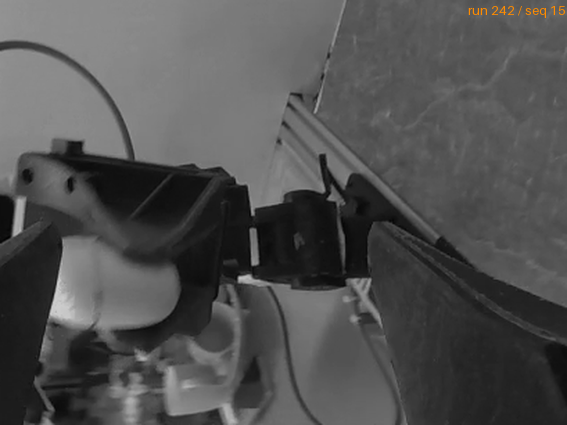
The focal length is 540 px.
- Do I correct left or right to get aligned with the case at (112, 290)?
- Left
